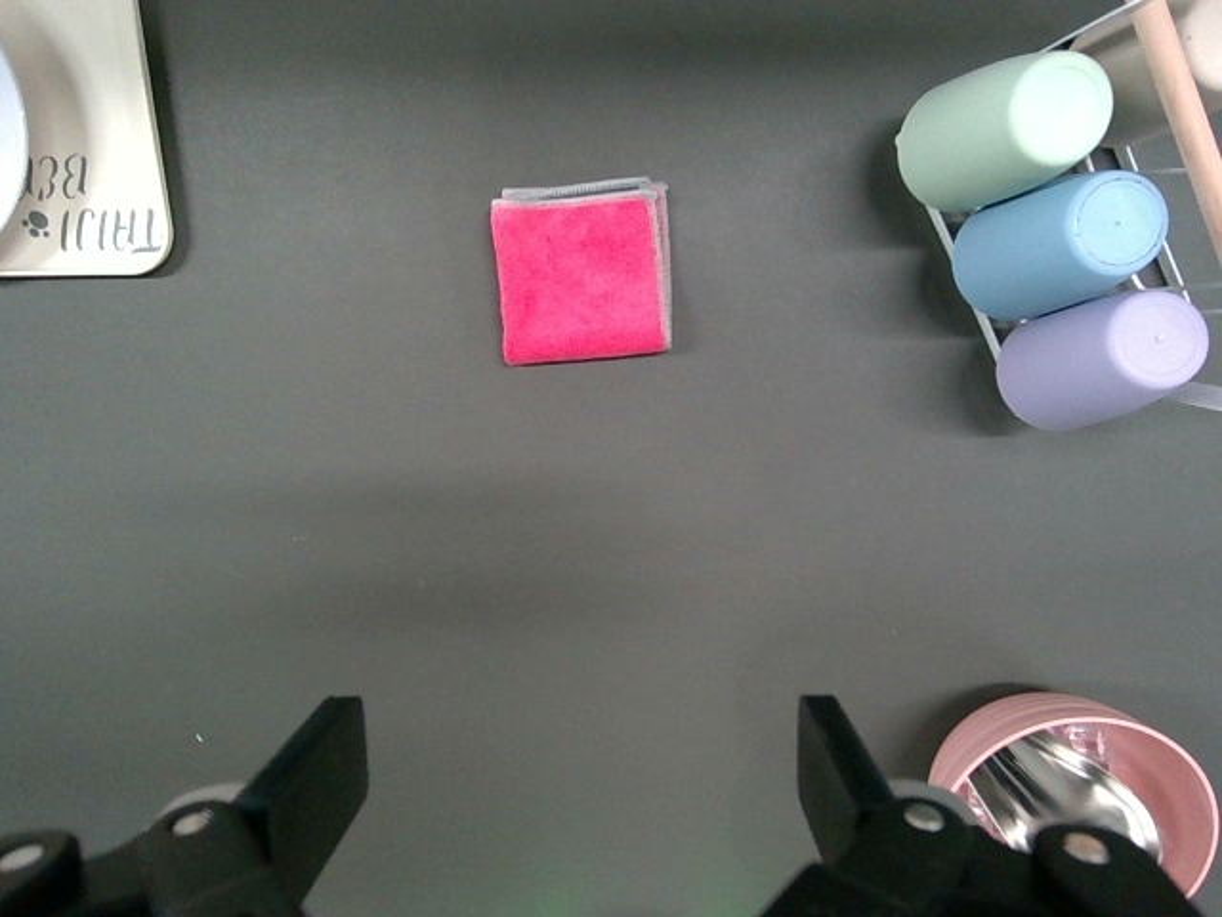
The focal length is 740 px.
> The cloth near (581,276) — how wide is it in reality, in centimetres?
12.2 cm
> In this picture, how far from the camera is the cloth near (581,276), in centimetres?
51.8 cm
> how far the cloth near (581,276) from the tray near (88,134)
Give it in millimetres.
375 mm
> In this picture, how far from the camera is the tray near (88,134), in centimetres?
53.2 cm
